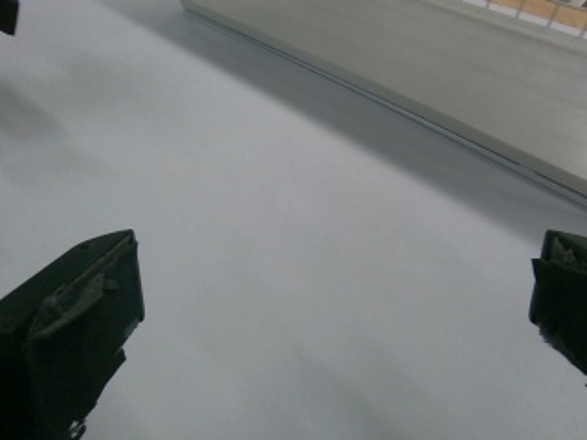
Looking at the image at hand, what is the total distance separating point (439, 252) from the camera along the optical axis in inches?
8.12

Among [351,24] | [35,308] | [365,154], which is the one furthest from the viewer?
[351,24]

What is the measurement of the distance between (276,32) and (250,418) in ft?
0.940

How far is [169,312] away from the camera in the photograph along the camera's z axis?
7.53 inches

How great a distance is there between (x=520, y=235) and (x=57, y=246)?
0.817ft

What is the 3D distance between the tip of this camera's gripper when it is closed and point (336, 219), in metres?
0.111

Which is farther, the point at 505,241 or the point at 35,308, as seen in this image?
the point at 505,241

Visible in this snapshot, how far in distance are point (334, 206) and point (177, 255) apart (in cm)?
9.1

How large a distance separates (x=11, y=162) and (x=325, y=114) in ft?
0.688

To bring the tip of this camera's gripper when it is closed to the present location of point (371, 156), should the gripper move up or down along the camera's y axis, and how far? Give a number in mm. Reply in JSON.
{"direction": "up", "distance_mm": 46}

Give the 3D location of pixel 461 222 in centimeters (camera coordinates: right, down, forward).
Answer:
(9.2, 0.1, 21.7)

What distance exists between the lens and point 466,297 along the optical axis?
0.622ft

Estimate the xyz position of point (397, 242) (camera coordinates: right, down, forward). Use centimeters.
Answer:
(5.5, 1.2, 21.1)

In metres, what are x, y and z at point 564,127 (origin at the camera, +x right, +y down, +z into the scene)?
(0.167, -0.057, 0.242)

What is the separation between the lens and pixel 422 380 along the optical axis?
0.167m

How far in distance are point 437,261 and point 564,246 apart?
4.95 inches

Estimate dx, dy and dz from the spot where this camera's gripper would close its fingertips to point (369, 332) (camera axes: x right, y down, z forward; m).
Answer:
(0.024, 0.045, 0.069)

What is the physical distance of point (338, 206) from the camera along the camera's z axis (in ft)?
0.748

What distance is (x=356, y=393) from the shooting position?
16.5cm

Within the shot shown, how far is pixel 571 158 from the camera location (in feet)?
0.738

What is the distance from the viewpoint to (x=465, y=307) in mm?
187

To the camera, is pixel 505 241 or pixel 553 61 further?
pixel 553 61

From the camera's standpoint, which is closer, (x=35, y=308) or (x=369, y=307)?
(x=35, y=308)

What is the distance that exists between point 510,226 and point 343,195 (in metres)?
0.093

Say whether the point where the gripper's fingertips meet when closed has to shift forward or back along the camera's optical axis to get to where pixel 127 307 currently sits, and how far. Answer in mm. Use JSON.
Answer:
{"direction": "back", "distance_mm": 32}

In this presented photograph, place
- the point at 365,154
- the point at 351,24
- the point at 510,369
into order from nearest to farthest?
the point at 510,369 → the point at 365,154 → the point at 351,24

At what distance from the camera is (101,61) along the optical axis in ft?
1.090
